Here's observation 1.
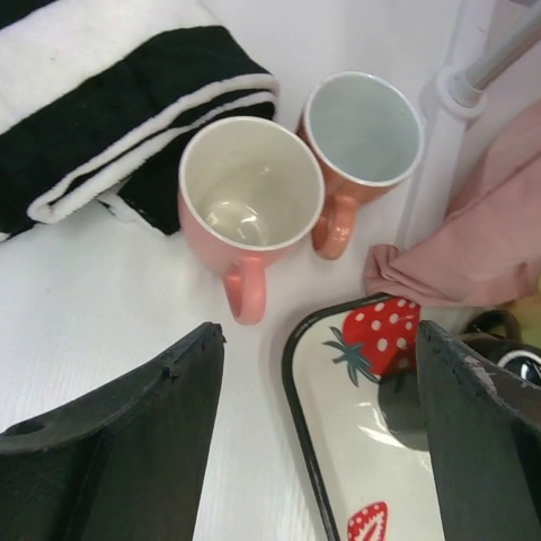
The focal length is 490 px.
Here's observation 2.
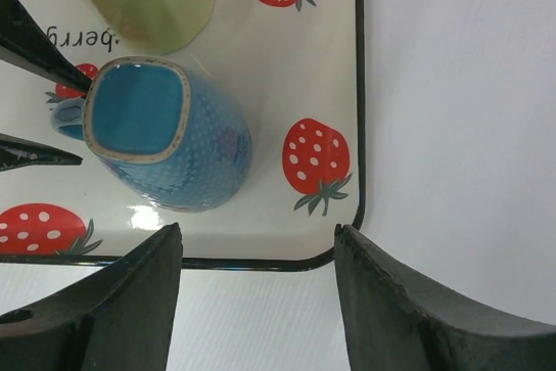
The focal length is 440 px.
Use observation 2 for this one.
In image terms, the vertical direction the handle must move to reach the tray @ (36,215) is down.
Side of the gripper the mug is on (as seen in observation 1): left
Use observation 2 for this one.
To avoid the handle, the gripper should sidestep right.
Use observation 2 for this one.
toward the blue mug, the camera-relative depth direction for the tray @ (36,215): closer
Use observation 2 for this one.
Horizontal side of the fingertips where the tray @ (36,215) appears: left
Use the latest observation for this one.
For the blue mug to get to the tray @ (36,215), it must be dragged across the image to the left.
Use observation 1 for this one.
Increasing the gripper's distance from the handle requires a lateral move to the right.
